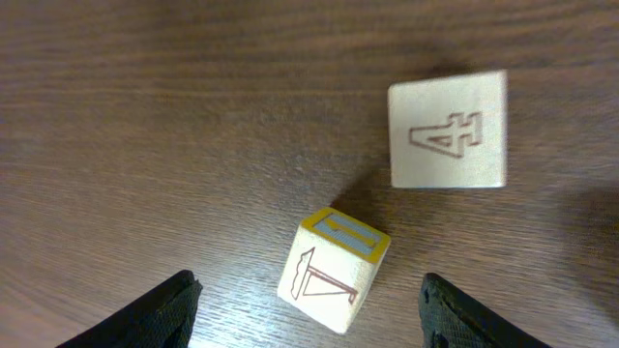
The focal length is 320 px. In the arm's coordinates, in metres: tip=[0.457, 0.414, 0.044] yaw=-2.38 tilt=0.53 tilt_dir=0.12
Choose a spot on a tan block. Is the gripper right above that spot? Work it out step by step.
Tan block: at (338, 249)
Going straight down, the gripper lands at: (324, 269)
Offset right in the picture ≈ 0.005 m
Offset up in the picture ≈ 0.008 m
Picture right, in the arm's axes = (cos(yaw), sin(yaw)) = (cos(-2.38), sin(-2.38)) = (-0.724, -0.690)
Picture up, in the arm's axes = (-sin(yaw), cos(yaw)) = (0.690, -0.724)
Move = offset right × picture right + offset up × picture up = 0.005 × (-0.724, -0.690) + 0.008 × (0.690, -0.724) = (0.002, -0.009) m
New position = tip + move = (0.457, 0.414) + (0.002, -0.009) = (0.459, 0.405) m
Distance to move = √(0.002² + (-0.009)²) = 0.009 m
Lined up (within 0.02 m)? 0.009 < 0.02, so yes
